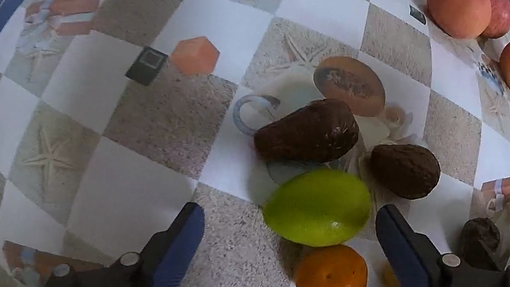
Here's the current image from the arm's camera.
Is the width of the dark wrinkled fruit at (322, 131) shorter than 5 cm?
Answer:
yes
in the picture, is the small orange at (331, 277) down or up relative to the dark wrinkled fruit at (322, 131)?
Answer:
down
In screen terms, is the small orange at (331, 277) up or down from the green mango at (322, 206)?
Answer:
down
